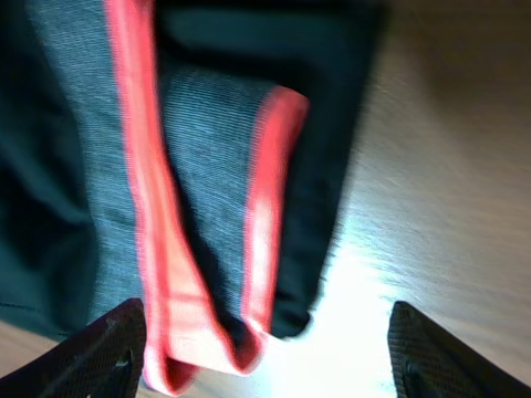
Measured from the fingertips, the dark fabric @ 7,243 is 15.5 cm away.
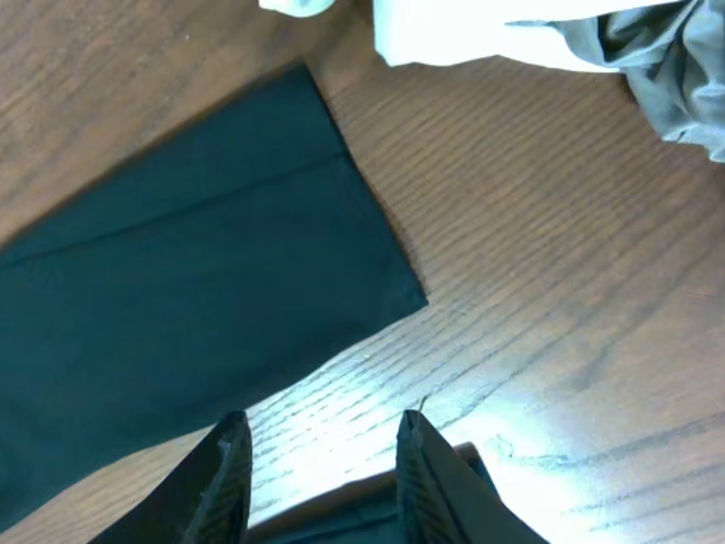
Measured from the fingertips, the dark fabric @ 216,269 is 16.3 cm away.
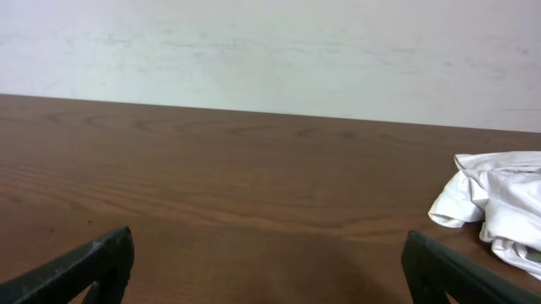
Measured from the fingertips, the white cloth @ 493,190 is 35.2 cm away.
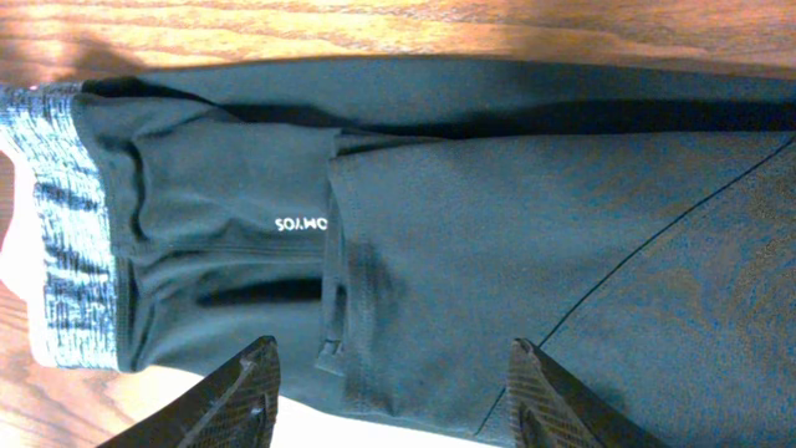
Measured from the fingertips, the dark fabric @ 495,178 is 12.5 cm away.
